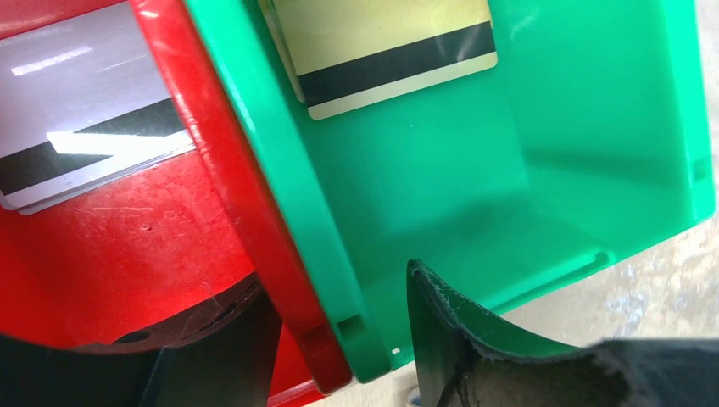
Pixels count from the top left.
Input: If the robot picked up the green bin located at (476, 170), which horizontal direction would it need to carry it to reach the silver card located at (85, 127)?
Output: left
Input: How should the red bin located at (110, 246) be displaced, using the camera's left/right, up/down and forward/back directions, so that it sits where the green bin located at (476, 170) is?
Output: 165 mm right; 35 mm up; 27 mm forward
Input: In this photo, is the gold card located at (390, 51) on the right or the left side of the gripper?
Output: right
